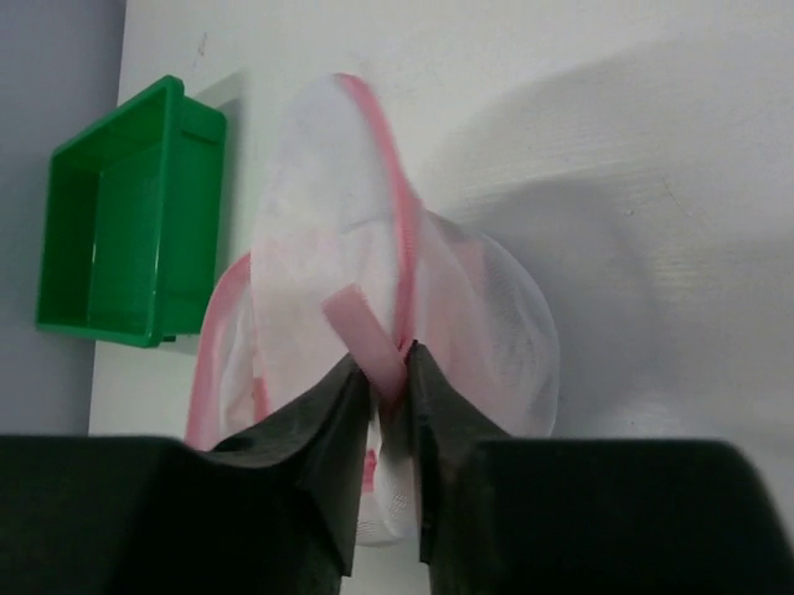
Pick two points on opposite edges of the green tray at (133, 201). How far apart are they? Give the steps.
Real size ≈ 24.3 cm
Edges: (121, 342), (144, 90)
Size in the image = sqrt((144 - 121)^2 + (342 - 90)^2) = 253 px
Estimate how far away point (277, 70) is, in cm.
43.2
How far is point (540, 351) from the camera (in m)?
0.230
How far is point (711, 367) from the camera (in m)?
0.202
